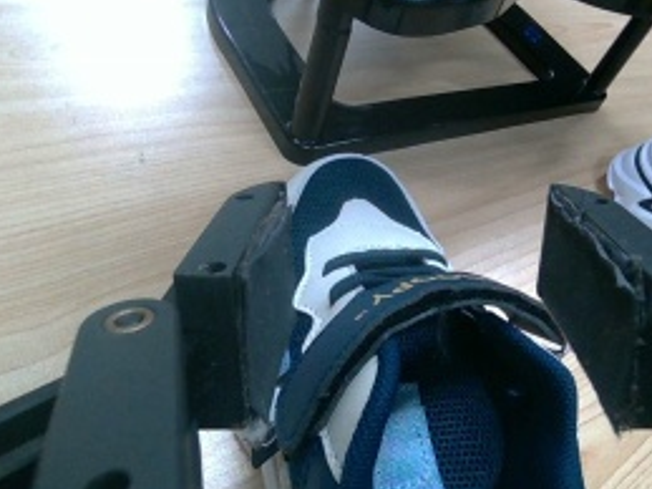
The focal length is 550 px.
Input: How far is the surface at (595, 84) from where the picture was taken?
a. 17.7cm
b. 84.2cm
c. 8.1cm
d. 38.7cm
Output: d. 38.7cm
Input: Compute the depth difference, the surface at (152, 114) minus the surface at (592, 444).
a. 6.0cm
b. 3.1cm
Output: a. 6.0cm
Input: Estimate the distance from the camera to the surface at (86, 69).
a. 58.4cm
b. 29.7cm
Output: b. 29.7cm
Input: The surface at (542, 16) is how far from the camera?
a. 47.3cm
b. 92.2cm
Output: a. 47.3cm
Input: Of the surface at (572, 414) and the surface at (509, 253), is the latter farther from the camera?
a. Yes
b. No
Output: a. Yes
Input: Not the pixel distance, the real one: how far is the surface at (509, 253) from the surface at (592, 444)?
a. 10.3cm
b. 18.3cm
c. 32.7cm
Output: a. 10.3cm
